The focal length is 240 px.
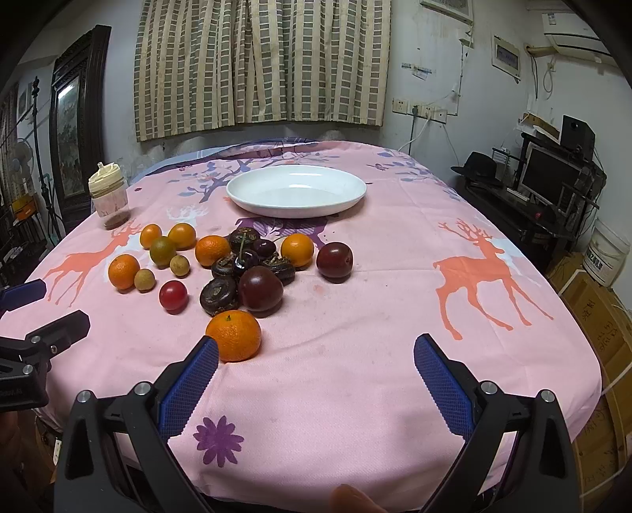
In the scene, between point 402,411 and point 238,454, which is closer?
point 238,454

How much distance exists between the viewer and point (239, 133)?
115.5 cm

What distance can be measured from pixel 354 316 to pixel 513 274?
0.256 metres

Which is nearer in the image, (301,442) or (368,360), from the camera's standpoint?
(301,442)

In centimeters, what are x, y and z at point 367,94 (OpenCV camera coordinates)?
(24.8, -86.3, 95.5)

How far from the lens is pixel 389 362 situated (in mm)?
172

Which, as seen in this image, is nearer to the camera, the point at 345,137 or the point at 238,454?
the point at 238,454

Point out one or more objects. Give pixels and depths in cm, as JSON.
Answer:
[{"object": "white plate", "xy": [296, 191], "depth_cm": 46.1}]

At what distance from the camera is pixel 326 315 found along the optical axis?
0.218 m

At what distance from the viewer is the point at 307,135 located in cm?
118.9

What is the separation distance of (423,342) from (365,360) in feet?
0.277

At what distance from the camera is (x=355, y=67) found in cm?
85.2

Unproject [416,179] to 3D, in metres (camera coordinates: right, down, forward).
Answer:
(0.253, -0.230, 0.557)

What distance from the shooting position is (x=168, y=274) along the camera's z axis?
259 mm

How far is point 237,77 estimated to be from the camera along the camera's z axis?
87.0 centimetres

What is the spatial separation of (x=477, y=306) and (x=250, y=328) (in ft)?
0.759

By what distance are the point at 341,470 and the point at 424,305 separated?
173 mm

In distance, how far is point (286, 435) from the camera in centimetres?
12.1
